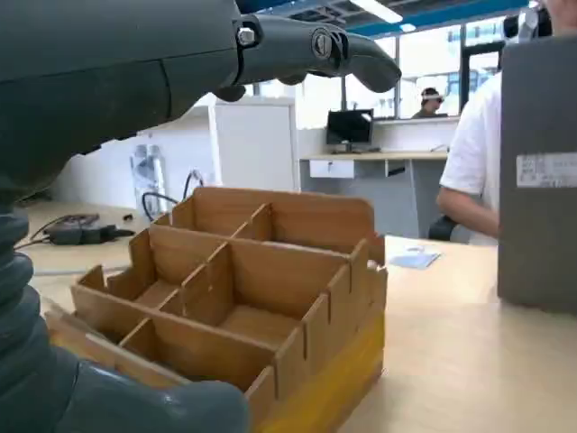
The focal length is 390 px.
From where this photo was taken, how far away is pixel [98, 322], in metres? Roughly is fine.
roughly 0.28 m
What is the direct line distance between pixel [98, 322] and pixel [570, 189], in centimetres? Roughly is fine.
roughly 38 cm
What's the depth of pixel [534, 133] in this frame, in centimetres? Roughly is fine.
roughly 31 cm
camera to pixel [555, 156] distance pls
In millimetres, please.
roughly 311 mm
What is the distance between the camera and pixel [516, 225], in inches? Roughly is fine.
roughly 14 in
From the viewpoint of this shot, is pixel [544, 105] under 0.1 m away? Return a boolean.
false
